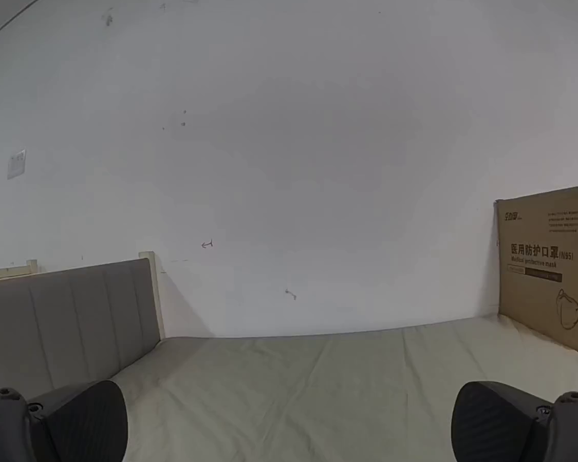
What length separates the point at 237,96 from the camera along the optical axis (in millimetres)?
1179

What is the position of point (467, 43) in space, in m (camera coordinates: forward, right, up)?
(1.059, 0.859, 0.922)

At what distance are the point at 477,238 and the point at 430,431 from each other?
0.902m

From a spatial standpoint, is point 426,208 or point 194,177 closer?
point 426,208

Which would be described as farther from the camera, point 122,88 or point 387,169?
point 122,88

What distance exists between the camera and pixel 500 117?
3.436ft

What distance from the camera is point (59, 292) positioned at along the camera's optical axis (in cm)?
62.7

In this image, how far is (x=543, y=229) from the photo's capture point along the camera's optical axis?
755 mm

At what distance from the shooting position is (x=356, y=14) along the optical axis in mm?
1127

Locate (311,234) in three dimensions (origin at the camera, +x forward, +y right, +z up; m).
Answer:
(1.141, 0.088, -0.015)

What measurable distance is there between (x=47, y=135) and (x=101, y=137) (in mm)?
494

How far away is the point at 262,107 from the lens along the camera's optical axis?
1.167 meters

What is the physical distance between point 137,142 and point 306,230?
888 mm

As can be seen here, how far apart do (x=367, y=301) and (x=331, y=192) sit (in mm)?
458

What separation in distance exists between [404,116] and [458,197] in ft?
1.327

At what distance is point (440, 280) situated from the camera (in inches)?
42.69

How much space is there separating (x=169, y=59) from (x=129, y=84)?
0.813ft

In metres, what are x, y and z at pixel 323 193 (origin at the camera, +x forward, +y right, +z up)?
(1.139, 0.135, 0.147)

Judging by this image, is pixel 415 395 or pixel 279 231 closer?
pixel 415 395

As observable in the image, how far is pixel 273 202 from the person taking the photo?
1158 millimetres

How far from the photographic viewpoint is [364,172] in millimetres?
1123
